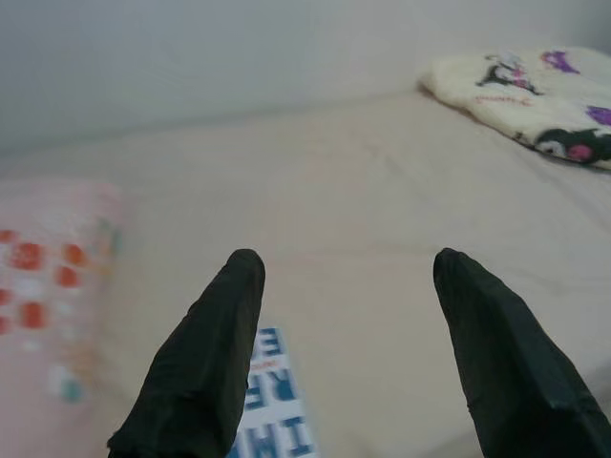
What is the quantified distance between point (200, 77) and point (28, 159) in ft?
1.36

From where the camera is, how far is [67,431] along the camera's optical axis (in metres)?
0.35

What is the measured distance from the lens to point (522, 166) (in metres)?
0.84

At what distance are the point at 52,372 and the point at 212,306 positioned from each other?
0.40 meters

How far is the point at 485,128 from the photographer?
96.4cm

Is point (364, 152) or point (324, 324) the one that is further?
point (364, 152)

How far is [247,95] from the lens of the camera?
3.190ft

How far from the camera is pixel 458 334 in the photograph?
8.8 cm

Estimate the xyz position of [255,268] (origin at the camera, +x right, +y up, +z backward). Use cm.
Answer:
(-1.3, -1.0, -9.6)

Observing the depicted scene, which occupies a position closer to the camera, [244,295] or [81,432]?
[244,295]

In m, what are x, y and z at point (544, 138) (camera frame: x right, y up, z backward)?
(0.520, 0.197, -0.852)

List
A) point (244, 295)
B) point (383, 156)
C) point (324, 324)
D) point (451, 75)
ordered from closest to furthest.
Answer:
point (244, 295)
point (324, 324)
point (383, 156)
point (451, 75)

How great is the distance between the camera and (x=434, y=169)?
0.83 meters

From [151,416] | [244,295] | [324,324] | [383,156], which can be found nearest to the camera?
[151,416]

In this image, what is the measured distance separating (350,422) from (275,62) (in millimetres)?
818

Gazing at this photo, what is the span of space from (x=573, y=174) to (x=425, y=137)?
0.32m

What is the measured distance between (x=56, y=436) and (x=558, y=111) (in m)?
1.14

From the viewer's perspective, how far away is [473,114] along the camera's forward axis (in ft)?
3.31

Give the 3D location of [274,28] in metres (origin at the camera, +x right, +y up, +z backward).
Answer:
(-0.081, 0.465, -0.900)

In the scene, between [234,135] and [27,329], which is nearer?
[27,329]

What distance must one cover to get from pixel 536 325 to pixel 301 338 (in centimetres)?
46.0

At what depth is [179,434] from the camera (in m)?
0.06

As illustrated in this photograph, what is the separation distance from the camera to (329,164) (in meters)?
0.84
